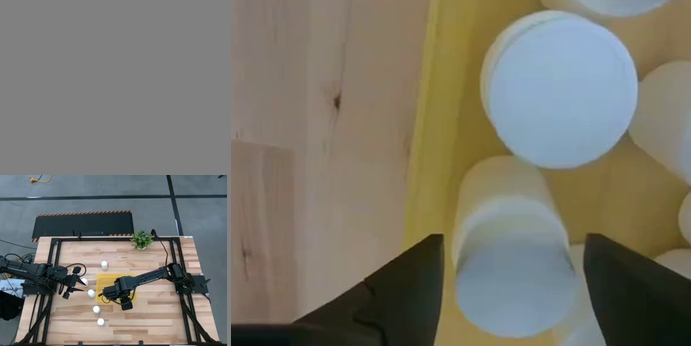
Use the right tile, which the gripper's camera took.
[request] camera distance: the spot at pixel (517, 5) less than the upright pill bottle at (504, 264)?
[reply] No.
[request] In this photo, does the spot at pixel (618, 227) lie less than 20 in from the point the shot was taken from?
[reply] Yes.
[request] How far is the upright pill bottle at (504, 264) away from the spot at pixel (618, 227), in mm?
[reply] It comes to 95 mm.
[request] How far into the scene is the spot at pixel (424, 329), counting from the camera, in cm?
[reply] 8.2 cm.
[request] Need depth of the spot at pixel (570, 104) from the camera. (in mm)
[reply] The camera is 110 mm from the spot at pixel (570, 104).
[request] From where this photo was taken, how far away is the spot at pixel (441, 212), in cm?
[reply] About 17.9 cm from the camera.
